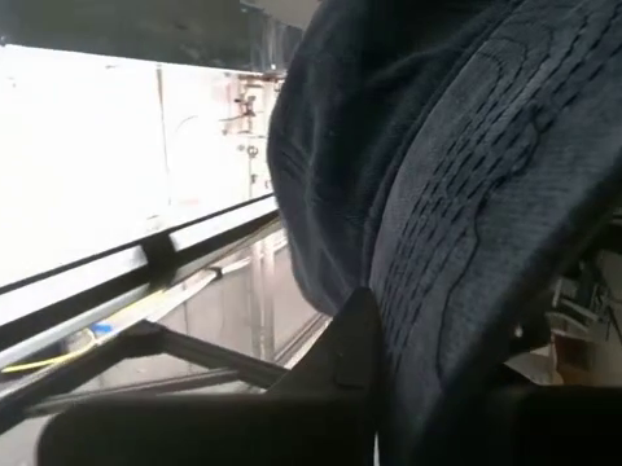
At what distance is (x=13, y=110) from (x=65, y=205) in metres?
0.465

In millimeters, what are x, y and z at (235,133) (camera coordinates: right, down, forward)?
(-536, -711, 3057)

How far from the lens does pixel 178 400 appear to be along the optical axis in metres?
0.036

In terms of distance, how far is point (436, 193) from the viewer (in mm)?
83

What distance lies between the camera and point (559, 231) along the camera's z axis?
58 mm

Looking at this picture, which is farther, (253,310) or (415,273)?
(253,310)

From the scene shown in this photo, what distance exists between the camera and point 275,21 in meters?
2.844

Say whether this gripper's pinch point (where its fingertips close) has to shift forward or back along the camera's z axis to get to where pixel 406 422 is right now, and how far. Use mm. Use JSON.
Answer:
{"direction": "back", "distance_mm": 38}

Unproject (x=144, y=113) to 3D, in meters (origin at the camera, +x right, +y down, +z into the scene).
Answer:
(-0.946, -0.686, 2.466)

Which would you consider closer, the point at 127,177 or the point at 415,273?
the point at 415,273

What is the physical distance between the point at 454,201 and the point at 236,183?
123.71 inches

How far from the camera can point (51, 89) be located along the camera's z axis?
203.0cm

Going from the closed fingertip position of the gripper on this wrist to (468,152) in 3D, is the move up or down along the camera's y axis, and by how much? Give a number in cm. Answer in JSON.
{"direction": "up", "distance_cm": 3.5}

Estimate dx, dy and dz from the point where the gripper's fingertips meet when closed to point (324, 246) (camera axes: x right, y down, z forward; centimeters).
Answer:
(-1.4, -1.5, 3.4)

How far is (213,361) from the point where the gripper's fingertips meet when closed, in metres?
0.684

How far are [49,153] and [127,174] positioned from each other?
41.5cm

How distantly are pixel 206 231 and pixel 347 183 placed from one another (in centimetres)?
166.5

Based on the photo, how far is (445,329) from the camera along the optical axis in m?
0.069

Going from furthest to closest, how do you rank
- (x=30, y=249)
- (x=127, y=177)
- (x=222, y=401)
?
(x=127, y=177), (x=30, y=249), (x=222, y=401)

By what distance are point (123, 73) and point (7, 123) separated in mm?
664

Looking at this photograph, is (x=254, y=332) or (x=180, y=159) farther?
(x=254, y=332)

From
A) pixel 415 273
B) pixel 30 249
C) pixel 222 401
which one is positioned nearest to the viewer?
pixel 222 401

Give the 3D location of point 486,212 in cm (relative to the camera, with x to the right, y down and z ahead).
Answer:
(3.0, -0.3, 7.0)

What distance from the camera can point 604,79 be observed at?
6.1 cm

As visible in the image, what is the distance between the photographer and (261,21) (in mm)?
2704

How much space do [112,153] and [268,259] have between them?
158.6 cm

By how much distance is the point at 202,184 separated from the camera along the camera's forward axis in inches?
113.35
